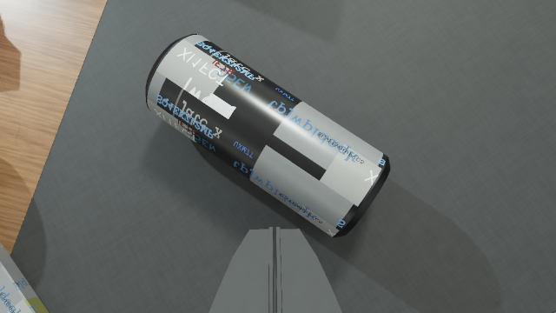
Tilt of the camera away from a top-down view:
12 degrees
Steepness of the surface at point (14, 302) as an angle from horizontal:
0 degrees
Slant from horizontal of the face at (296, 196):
53 degrees
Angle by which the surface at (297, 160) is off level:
15 degrees
